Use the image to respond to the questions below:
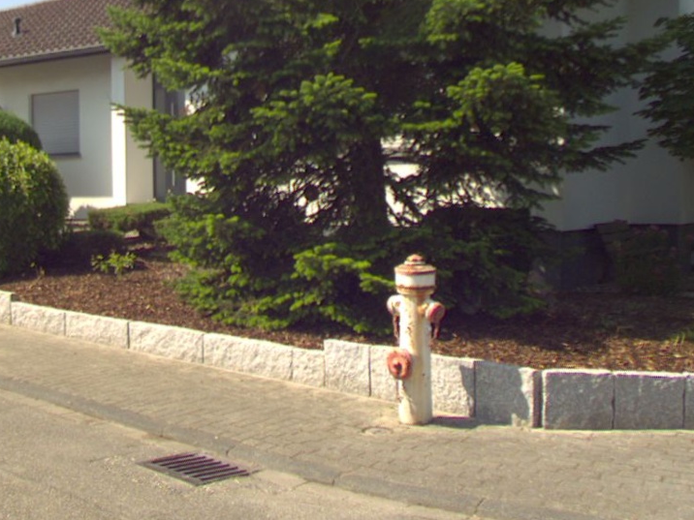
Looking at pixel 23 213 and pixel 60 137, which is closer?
pixel 23 213

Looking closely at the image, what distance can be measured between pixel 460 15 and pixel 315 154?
158 cm

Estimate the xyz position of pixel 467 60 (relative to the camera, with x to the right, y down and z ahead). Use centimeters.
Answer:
(100, -166, 848)

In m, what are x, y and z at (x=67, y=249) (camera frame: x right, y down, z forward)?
(-3.67, -0.12, 12.37)

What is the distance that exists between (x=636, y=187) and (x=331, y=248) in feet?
27.5

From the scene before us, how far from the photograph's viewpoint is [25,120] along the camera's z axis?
1837 centimetres

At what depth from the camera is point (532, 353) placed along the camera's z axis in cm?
742

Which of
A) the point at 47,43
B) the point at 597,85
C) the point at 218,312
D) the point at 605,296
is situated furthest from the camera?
the point at 47,43

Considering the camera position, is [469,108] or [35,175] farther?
[35,175]

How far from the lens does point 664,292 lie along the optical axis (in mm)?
10980

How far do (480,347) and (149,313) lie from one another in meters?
3.48

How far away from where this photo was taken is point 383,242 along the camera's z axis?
839 centimetres

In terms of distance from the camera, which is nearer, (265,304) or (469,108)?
(469,108)

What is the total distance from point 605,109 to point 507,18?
6.52ft

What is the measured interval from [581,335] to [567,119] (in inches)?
66.4

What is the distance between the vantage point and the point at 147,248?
46.7 ft

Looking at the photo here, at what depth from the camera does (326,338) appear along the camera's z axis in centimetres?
818

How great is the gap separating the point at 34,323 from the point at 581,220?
7.05 m

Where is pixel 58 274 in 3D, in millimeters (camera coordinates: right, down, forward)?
(-3658, 202, 11948)

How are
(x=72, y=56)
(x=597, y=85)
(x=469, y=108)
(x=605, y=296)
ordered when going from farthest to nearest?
(x=72, y=56) > (x=605, y=296) > (x=597, y=85) > (x=469, y=108)

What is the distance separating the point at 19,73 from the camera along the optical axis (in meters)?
18.5

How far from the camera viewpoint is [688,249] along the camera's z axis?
36.7ft

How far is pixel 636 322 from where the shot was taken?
910 cm
